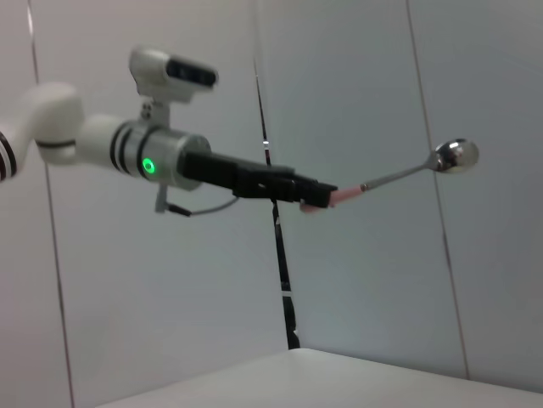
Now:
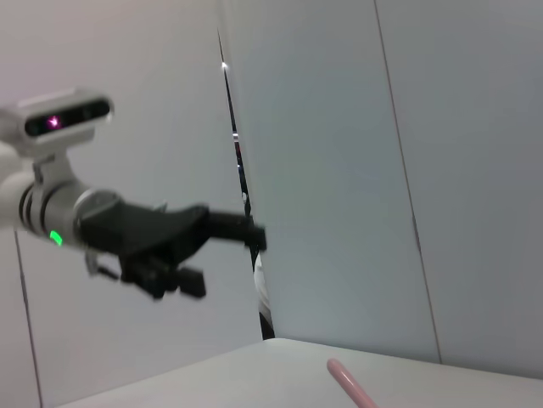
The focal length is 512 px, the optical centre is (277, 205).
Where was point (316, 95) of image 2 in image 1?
[348, 109]
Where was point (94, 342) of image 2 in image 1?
[126, 345]
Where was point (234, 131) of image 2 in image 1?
[265, 139]
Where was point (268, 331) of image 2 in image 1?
[294, 340]
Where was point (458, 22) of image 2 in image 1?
[492, 40]
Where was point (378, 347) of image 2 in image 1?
[405, 360]
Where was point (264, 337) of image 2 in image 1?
[290, 347]
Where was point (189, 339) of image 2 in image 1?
[217, 346]
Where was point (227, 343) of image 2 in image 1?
[254, 351]
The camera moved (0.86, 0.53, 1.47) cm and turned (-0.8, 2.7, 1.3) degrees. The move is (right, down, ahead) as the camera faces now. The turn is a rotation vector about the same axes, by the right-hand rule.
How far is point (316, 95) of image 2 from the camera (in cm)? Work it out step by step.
Same point in image 1: (348, 109)
Lens distortion: small
Without the rotation = (348, 109) rotated by (0.8, -2.7, -1.3) degrees = (321, 101)
Parallax in y = 101 − 95 = 6 px, too small to triangulate
Depth by eye ≈ 84.8 cm
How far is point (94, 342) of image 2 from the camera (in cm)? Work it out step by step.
Same point in image 1: (126, 345)
Lens distortion: small
Without the rotation = (126, 345) rotated by (0.8, -2.7, -1.3) degrees = (103, 343)
Parallax in x = 103 − 94 = 9 px, too small to triangulate
Depth by eye ≈ 83.3 cm
